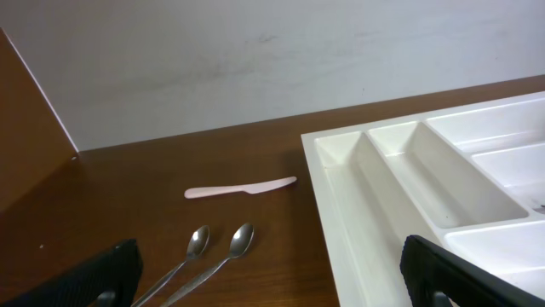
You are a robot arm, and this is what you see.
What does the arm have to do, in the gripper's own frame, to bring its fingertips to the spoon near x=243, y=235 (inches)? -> left by 1.4 inches, down by 5.9 inches and forward by 6.7 inches
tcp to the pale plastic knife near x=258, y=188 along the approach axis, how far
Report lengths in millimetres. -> 276 millimetres
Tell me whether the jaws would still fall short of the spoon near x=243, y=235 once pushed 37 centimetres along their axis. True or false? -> false
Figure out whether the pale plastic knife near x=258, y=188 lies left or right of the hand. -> left
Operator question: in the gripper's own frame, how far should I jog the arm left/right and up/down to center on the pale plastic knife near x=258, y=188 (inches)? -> left by 0.9 inches and down by 6.0 inches
